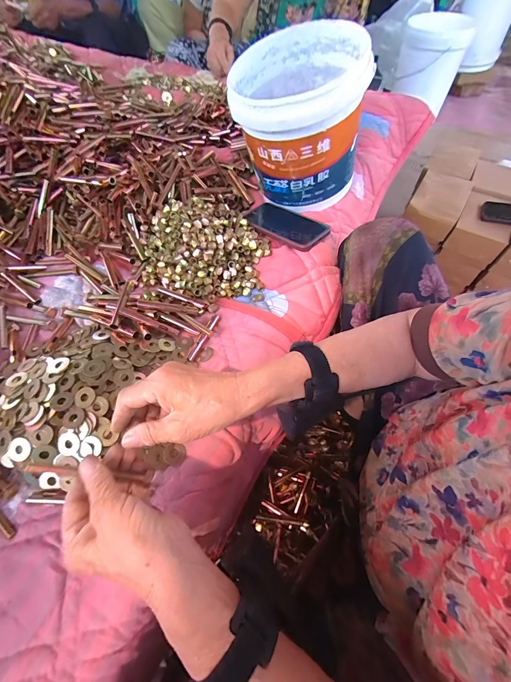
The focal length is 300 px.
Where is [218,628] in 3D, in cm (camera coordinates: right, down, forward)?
(-2.6, 19.8, 20.4)

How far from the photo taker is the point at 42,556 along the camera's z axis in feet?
0.976

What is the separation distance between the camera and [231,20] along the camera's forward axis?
3.491ft

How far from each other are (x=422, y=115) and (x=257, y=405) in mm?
933

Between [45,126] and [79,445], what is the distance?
0.600 meters

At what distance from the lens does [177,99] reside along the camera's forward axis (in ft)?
2.891

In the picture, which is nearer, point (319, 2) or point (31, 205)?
point (31, 205)

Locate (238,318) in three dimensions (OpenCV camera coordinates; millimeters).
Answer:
(-25, -33, 437)

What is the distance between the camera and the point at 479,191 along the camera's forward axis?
0.894 m

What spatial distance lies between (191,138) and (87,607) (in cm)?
86.1

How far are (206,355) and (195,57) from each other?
1.298 m

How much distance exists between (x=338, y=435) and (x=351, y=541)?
27.5 cm

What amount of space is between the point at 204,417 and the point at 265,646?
0.540ft

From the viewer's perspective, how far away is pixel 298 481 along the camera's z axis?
0.544 metres

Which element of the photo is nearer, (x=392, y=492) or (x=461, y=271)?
(x=392, y=492)

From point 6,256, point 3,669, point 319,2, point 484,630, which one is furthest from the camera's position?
point 319,2

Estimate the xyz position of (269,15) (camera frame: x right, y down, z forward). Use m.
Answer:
(0.052, -1.175, 1.068)

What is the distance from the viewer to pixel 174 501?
318 mm

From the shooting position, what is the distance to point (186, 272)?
483 millimetres

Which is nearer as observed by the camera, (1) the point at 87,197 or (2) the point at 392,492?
(2) the point at 392,492

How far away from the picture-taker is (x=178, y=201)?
20.28 inches

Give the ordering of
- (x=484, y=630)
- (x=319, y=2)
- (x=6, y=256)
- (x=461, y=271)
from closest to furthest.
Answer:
(x=484, y=630) < (x=6, y=256) < (x=461, y=271) < (x=319, y=2)

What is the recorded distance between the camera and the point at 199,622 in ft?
0.658
